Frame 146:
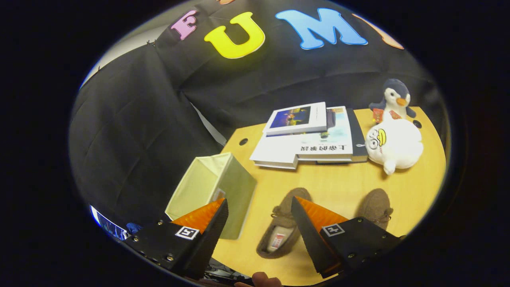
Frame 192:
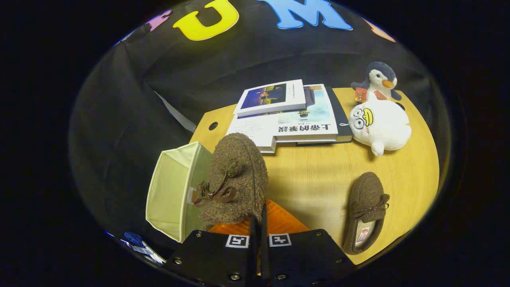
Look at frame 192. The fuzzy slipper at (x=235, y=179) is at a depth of 12.8 centimetres.
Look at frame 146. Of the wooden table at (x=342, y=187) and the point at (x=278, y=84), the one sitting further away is the point at (x=278, y=84).
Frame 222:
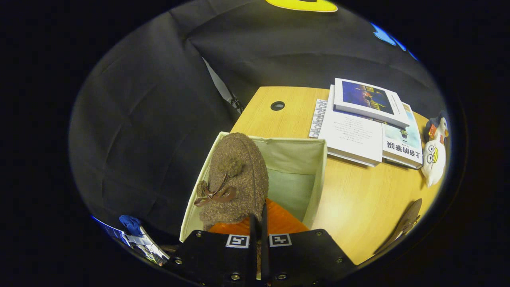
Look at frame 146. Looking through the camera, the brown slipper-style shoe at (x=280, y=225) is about 27.5 centimetres away.
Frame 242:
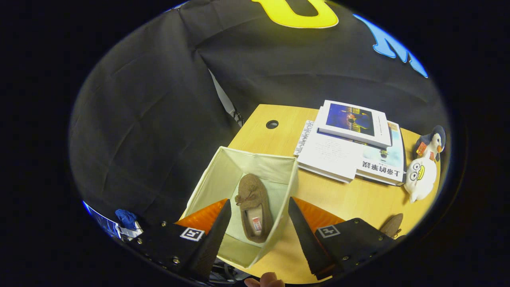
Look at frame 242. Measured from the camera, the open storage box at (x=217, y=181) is 32.5 centimetres away.
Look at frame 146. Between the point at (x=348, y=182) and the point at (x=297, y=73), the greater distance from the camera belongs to the point at (x=297, y=73).
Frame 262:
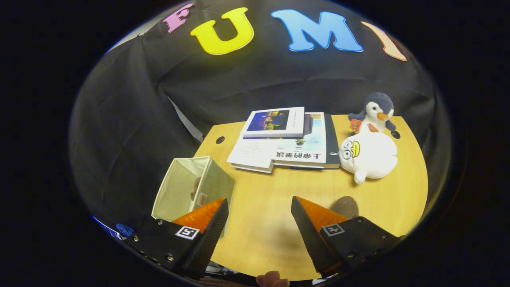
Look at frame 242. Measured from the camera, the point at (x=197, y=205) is 26.0 centimetres away.
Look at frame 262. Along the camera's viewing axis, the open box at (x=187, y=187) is 45.3 centimetres out.
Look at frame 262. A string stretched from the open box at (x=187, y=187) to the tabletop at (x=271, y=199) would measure 33.6 centimetres.
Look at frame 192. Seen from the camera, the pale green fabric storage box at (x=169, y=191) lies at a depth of 33.2 centimetres.
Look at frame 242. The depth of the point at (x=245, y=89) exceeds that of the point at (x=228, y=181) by 34.8 centimetres.
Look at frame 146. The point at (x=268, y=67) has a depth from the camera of 52.2 centimetres.
